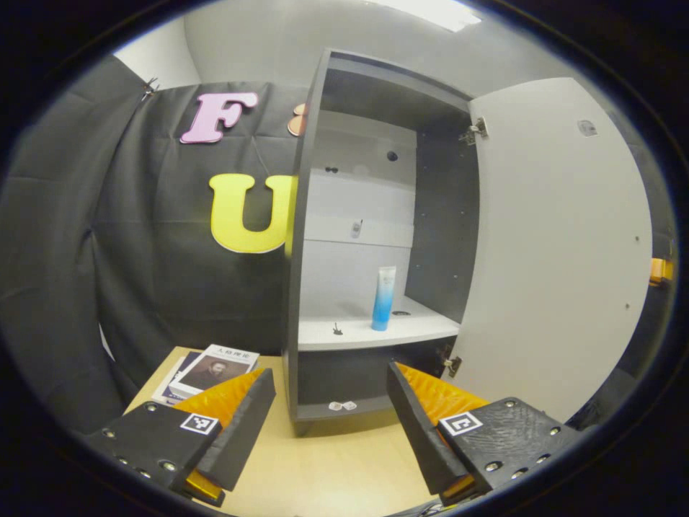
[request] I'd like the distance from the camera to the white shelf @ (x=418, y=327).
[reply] The white shelf @ (x=418, y=327) sits about 43.9 cm away.
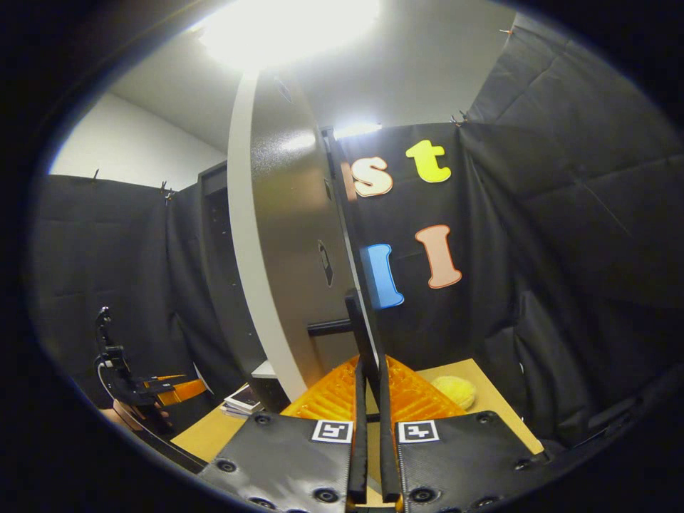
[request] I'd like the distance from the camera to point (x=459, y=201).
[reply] Point (x=459, y=201) sits about 103.6 cm away.
